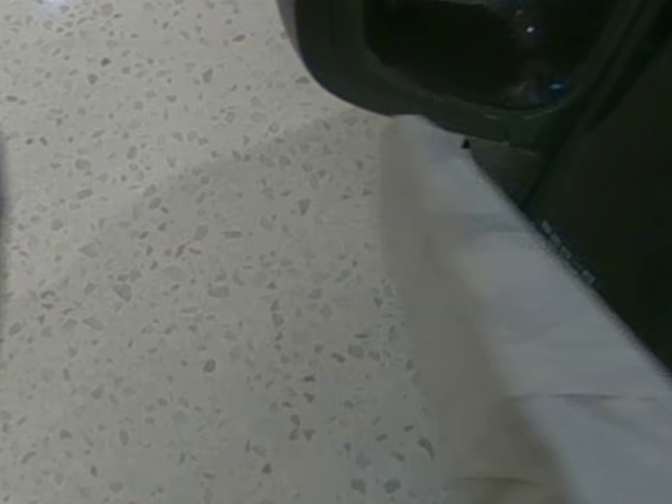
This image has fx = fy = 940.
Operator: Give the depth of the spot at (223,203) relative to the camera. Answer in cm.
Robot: 27.0 centimetres
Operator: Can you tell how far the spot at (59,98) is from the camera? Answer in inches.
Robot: 11.1 inches
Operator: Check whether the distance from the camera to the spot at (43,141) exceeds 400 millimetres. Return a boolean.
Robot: False
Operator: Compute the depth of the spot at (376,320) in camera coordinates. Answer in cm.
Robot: 26.0 centimetres
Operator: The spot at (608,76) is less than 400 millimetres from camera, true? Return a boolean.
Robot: True
